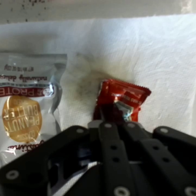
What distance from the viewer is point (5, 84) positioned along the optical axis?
0.462ft

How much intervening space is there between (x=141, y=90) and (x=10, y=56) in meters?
0.103

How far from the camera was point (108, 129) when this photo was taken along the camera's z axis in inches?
4.98

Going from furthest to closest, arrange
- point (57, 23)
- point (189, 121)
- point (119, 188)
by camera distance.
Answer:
point (189, 121) → point (57, 23) → point (119, 188)

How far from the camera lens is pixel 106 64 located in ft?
0.518

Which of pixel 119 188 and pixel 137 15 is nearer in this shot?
pixel 119 188

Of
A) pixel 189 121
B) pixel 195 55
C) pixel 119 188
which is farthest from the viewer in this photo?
pixel 189 121

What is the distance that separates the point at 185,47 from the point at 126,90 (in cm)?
5.2

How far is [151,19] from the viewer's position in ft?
0.458

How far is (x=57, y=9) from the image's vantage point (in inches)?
5.61

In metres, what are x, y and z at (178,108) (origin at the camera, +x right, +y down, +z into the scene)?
(0.067, 0.008, 0.179)

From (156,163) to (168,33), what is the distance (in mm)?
97

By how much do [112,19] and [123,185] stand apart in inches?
4.25

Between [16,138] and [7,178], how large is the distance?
0.273ft

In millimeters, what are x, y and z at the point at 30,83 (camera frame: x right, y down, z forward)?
(-50, -11, 142)

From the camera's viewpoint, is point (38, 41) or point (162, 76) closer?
point (38, 41)

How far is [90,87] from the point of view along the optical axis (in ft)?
0.533

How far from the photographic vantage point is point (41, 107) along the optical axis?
0.507 ft

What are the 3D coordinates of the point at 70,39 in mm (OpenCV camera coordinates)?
(-20, -43, 145)

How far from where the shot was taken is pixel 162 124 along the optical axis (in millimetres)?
183

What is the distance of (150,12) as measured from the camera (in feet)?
0.504

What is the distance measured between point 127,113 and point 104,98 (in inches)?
0.89

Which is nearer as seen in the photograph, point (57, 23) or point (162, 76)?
point (57, 23)
